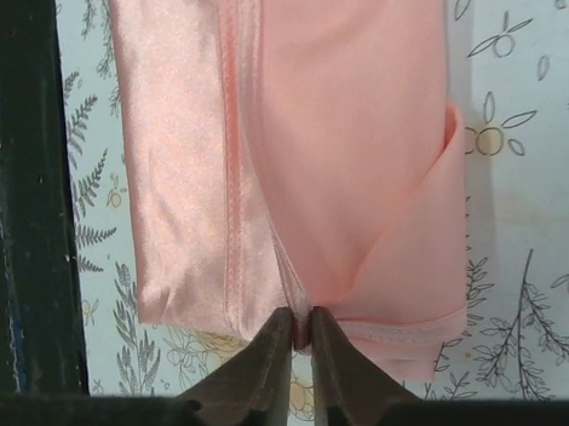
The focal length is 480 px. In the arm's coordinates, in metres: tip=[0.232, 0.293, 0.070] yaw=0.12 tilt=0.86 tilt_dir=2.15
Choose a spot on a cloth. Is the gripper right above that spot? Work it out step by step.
Cloth: at (293, 131)
Going straight down, the gripper lands at: (301, 319)
Offset right in the picture ≈ -0.020 m
Offset up in the picture ≈ 0.063 m
Picture right, in the arm's axes = (cos(yaw), sin(yaw)) = (cos(0.12), sin(0.12)) = (0.993, 0.120)
Picture up, in the arm's axes = (-sin(yaw), cos(yaw)) = (-0.120, 0.993)
Move = offset right × picture right + offset up × picture up = -0.020 × (0.993, 0.120) + 0.063 × (-0.120, 0.993) = (-0.027, 0.060) m
Target = tip + move = (0.232, 0.293) + (-0.027, 0.060) = (0.205, 0.353) m
Distance to move = √((-0.027)² + 0.060²) = 0.066 m
Lined up (within 0.02 m)? 0.066 ≥ 0.02, so no
